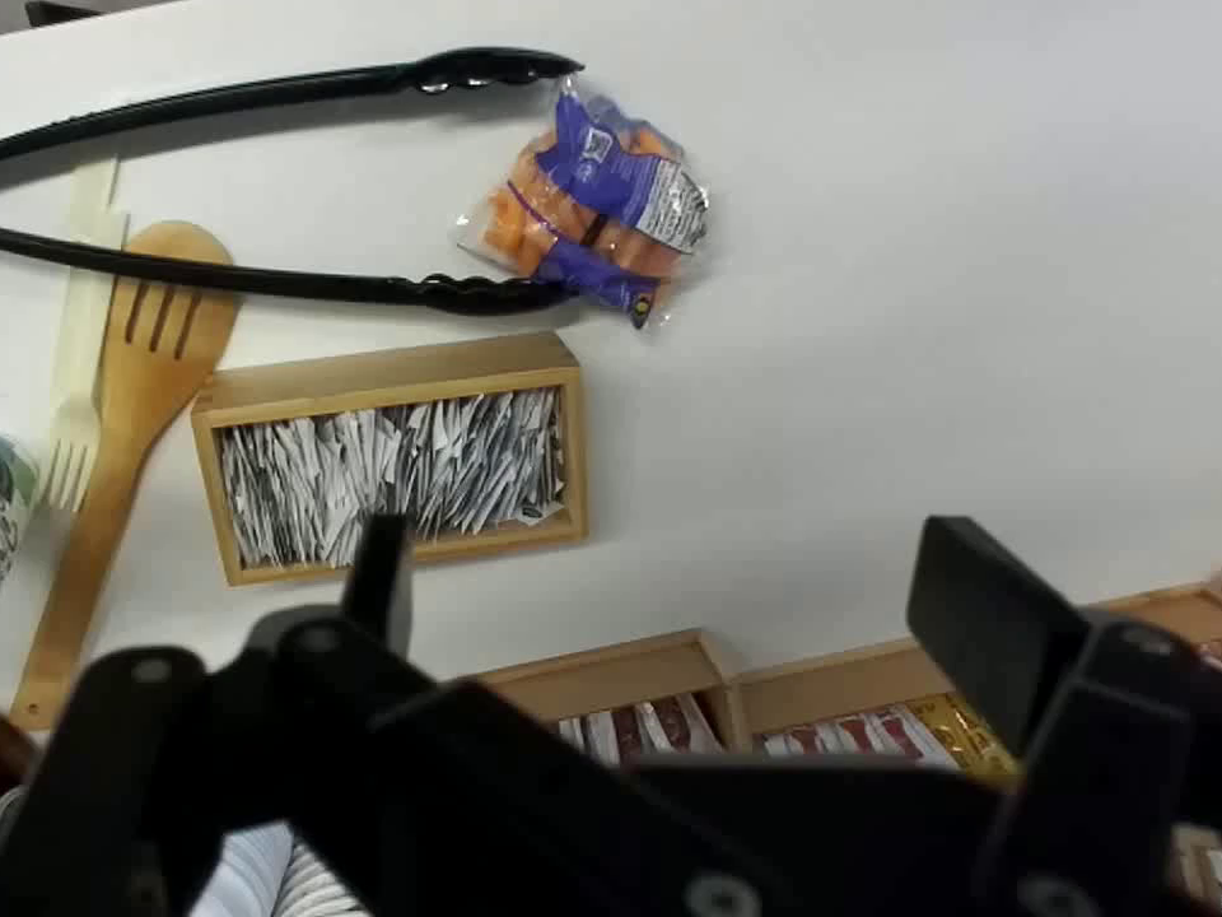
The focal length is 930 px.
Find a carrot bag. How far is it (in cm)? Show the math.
Location: (587, 220)
Opposite edges: (517, 159), (679, 266)
Size in the image = sqrt((679 - 517)^2 + (266 - 159)^2) = 194 px
Real size ≈ 9.3 cm
Distance from the camera = focal length * real size / size in the image = 930 * 9.3 / 194 = 44.6 cm
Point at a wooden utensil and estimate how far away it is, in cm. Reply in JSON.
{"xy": [168, 329], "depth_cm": 45.6}
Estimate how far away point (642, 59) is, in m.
0.436
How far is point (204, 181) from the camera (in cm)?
43.3
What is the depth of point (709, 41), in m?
0.436
